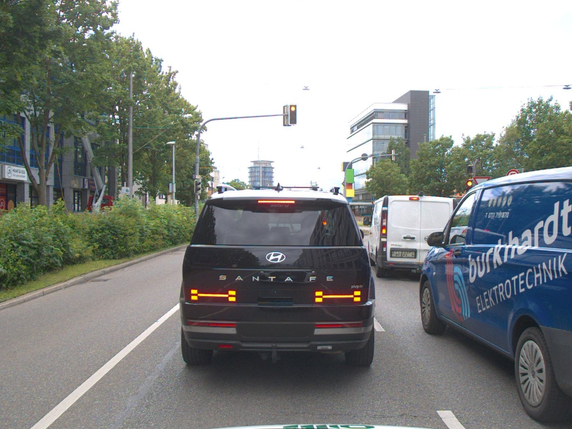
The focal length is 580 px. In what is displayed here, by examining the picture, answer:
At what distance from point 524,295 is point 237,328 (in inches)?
92.2

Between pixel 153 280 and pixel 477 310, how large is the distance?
31.0ft

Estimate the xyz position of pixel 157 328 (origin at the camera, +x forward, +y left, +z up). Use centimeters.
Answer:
(771, 170, -145)

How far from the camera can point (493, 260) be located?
5283 mm

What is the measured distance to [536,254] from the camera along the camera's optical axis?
4.49 meters

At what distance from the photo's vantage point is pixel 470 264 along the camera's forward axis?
5976 mm

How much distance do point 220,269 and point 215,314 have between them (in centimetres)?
36

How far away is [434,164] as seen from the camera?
210ft

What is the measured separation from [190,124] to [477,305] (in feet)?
147

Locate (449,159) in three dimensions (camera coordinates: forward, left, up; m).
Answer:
(64.13, -18.32, 5.81)

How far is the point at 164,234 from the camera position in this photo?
73.1ft

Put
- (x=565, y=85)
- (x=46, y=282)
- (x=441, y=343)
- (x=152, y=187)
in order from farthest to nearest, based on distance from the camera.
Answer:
(x=152, y=187) > (x=565, y=85) > (x=46, y=282) > (x=441, y=343)

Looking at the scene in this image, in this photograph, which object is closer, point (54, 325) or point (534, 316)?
point (534, 316)

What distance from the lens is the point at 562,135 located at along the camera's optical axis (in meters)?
44.2

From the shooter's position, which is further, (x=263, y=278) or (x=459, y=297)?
(x=459, y=297)

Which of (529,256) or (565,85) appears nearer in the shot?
(529,256)

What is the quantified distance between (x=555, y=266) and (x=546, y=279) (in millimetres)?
184

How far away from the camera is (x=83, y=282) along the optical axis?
1369cm

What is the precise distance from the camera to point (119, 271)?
1615 cm

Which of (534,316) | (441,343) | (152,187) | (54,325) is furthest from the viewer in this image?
(152,187)

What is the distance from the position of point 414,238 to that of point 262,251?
894 cm

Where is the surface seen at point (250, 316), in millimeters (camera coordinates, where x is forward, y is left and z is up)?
(4896, 299, -825)

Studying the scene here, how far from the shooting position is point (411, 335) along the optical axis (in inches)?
283
